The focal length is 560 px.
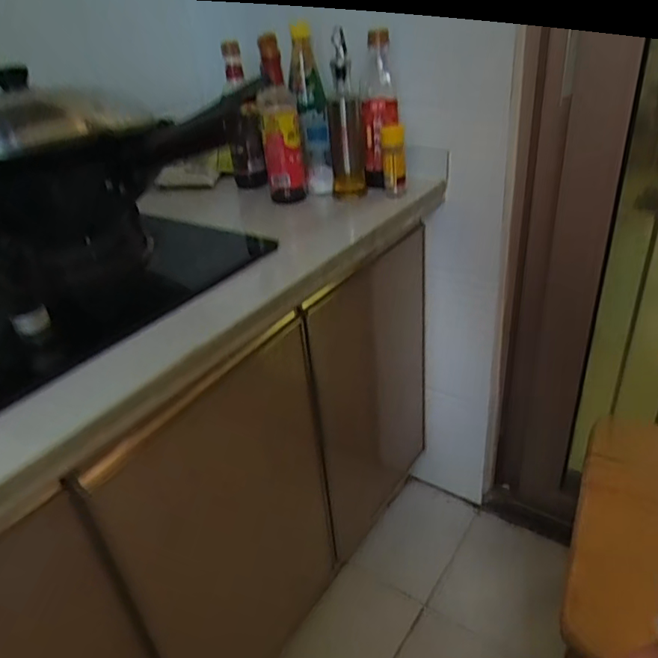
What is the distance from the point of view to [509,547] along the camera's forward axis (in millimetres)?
1182

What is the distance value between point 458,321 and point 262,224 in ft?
1.49

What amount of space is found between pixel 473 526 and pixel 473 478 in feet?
0.37

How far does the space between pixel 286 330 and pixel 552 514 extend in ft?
2.68

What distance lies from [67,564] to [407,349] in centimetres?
73.7

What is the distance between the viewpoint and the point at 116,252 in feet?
2.38

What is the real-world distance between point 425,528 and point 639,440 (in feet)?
1.74

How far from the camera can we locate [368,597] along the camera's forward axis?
1108 mm

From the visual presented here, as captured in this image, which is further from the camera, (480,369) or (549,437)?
(549,437)

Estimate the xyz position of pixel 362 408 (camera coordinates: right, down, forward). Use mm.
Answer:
(74, 177, 1238)

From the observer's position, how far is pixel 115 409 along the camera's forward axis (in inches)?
19.99

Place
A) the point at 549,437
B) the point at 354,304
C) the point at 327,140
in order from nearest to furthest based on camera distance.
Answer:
the point at 327,140 < the point at 354,304 < the point at 549,437

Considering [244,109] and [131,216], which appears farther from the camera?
[244,109]

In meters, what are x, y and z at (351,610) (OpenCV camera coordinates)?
(0.045, 0.554, 1.094)

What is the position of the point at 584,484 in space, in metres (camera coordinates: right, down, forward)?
(0.366, 0.223, 0.796)

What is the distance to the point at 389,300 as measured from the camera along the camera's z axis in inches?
42.07

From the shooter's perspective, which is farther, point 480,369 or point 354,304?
point 480,369

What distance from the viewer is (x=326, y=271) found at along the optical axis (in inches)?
28.29

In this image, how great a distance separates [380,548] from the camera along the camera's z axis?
1.19 metres

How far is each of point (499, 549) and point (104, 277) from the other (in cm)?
95.9

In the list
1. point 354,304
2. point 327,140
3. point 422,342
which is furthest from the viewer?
point 422,342

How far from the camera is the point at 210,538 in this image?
932 millimetres

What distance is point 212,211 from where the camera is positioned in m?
0.98
